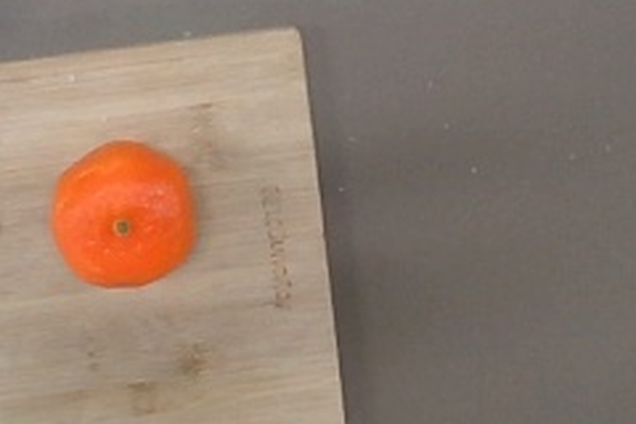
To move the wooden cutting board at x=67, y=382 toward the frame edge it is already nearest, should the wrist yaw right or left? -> Right.
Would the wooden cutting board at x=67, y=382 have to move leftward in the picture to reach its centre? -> No.
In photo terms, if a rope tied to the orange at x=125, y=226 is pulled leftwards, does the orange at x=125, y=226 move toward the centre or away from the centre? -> Away from the centre.
